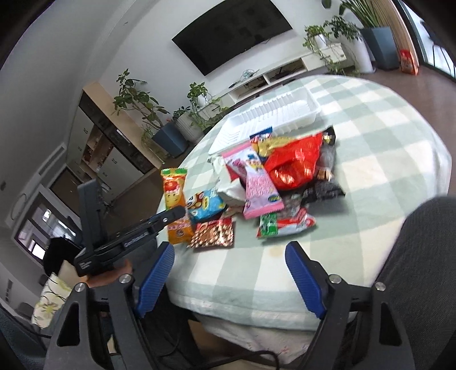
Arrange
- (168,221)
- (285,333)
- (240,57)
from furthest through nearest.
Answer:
(240,57) > (168,221) > (285,333)

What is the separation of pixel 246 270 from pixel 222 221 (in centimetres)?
8.1

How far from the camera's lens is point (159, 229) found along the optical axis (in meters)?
0.224

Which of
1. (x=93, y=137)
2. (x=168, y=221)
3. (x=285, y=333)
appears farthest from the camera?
(x=93, y=137)

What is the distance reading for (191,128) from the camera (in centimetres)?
227.5

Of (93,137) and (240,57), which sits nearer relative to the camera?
(240,57)

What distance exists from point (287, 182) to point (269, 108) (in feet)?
1.119

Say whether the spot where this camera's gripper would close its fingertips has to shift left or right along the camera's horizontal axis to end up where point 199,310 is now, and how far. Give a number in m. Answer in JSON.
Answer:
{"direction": "left", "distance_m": 0.036}

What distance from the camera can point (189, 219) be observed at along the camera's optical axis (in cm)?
26.5

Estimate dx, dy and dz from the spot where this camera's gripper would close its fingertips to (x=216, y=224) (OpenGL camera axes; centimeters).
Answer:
(-1.8, -0.2, -11.5)

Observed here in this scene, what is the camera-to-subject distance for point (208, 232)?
9.75 inches

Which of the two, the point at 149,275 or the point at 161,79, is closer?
the point at 149,275

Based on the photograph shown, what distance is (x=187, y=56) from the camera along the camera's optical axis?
5.554 feet

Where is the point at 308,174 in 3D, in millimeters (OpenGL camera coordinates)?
(82, 24, -166)

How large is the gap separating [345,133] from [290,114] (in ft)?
0.607

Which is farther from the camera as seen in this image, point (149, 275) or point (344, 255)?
point (344, 255)

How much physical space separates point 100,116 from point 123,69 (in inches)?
38.28

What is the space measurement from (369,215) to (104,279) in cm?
29.4

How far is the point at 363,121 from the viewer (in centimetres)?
20.8

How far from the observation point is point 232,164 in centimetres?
24.1

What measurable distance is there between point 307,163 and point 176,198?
19.0 cm

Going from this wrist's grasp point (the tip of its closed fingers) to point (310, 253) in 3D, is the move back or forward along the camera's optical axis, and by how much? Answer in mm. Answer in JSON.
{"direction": "forward", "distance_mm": 23}

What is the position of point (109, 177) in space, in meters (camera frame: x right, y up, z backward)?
(-2.999, 0.502, -3.607)

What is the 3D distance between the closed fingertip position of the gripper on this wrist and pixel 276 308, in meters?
0.079

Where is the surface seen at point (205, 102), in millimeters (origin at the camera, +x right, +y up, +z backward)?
(-300, 1238, -2031)

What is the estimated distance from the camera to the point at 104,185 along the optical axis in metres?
3.888

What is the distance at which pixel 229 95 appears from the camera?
188.4 centimetres
